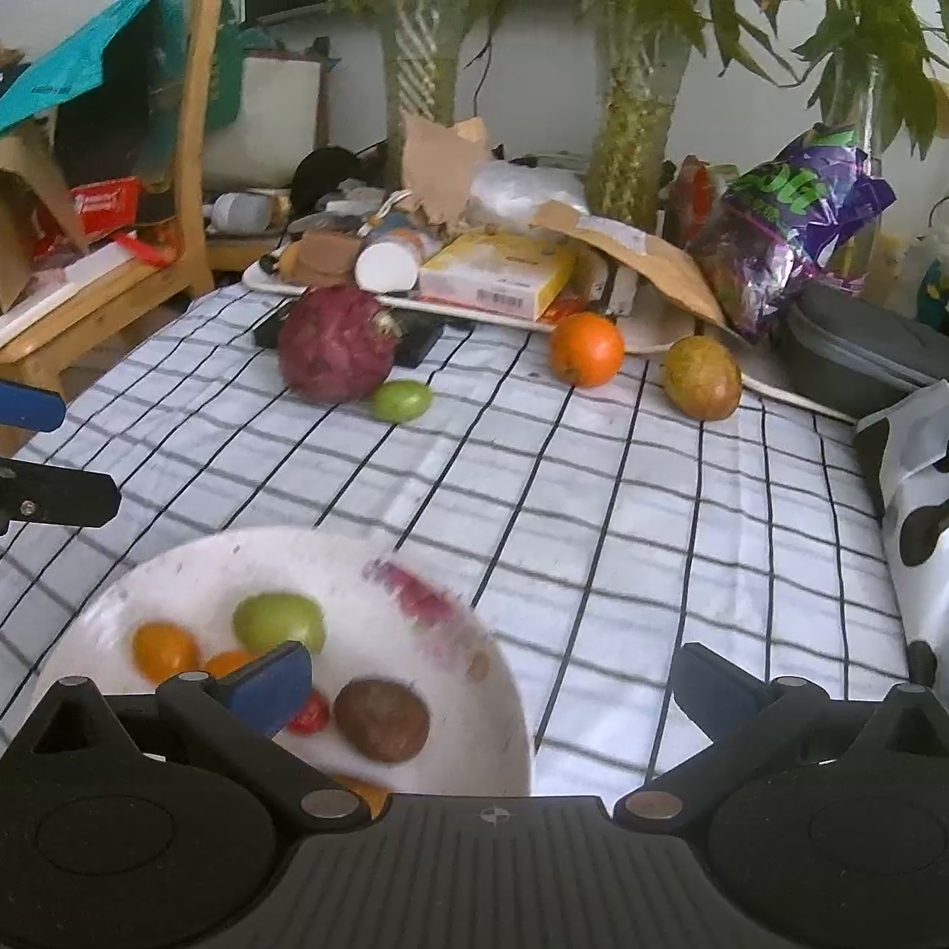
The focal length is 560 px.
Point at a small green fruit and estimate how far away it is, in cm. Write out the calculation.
Location: (402, 400)
Edges: (369, 401), (432, 401)
Size in the image = 432 - 369 = 63 px
Real size ~ 3.9 cm
Depth = focal length * real size / size in the image = 560 * 3.9 / 63 = 34.7 cm
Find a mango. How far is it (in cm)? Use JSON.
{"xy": [702, 377], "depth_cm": 33.3}
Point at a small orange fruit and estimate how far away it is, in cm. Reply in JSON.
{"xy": [164, 651], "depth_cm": 18.9}
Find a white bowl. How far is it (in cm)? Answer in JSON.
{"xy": [192, 568], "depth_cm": 22.2}
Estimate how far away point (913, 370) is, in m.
0.301
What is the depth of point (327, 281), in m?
0.444
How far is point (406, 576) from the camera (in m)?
0.223
